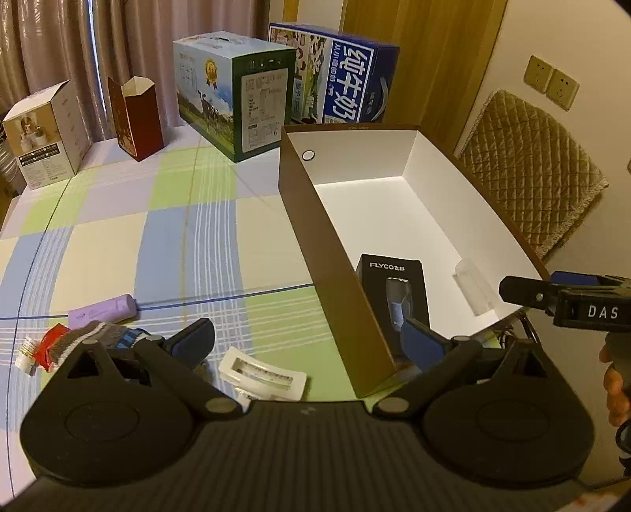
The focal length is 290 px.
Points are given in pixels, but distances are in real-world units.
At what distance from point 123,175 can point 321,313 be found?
0.443 metres

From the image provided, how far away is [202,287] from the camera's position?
35.2 centimetres

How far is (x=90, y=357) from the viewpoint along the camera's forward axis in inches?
2.85

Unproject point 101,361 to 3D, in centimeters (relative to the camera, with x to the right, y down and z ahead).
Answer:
(-6.2, 3.2, 6.8)

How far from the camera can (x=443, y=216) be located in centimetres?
44.9

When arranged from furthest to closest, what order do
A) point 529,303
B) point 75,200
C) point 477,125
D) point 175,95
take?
point 175,95, point 477,125, point 75,200, point 529,303

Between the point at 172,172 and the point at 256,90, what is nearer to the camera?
the point at 256,90

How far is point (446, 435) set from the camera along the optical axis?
0.047 m

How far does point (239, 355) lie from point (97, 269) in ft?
0.830

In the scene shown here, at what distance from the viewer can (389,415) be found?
0.058 m

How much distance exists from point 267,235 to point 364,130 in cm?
22.1

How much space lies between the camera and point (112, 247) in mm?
368

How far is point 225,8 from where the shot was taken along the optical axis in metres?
0.929

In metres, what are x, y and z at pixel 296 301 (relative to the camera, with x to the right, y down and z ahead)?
(-0.015, 0.057, 0.358)

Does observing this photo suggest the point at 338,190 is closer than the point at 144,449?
No

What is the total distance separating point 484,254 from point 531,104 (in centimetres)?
54.7

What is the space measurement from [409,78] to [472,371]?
783 millimetres

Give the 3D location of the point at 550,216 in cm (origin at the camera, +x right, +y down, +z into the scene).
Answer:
(59.5, -9.3, 54.4)

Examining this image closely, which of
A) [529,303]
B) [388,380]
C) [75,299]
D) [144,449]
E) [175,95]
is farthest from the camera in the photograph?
[175,95]

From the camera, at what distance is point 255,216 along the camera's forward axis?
1.433 ft

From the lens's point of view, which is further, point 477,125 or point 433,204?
point 477,125

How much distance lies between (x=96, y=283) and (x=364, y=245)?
0.386 metres

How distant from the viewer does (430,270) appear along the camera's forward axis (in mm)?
405
